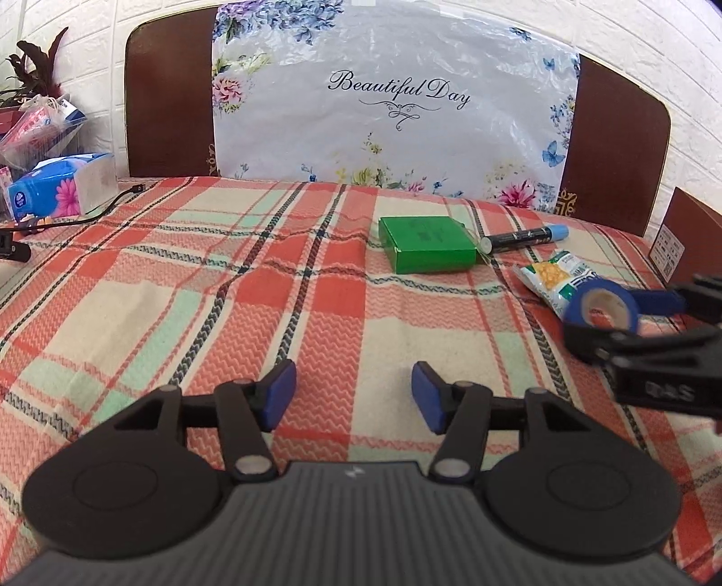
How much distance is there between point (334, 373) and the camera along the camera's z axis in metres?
0.16

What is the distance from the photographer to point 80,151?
0.40 m

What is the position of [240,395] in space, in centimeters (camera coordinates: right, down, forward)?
(-3.2, 3.0, 9.1)

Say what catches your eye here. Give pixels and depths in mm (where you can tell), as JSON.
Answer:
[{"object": "black cable", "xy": [137, 188]}, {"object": "plaid tablecloth", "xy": [316, 316], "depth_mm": 194}, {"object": "blue tissue pack", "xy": [59, 187]}]

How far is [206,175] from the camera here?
425 millimetres

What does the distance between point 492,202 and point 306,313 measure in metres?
0.34

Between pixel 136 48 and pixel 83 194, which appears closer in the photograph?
pixel 83 194

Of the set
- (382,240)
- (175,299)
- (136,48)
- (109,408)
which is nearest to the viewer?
(109,408)

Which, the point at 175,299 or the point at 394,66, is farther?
the point at 394,66

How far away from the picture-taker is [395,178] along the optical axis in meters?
0.41

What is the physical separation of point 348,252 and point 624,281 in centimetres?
28.9

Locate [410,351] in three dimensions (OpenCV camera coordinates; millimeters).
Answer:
(32, 32, 176)

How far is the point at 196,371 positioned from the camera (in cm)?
15.4

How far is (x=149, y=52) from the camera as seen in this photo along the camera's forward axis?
32.2 cm

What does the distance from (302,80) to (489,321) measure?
343mm

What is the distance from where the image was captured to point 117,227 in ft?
0.87

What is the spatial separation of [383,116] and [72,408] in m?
0.41

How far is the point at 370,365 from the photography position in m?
0.17
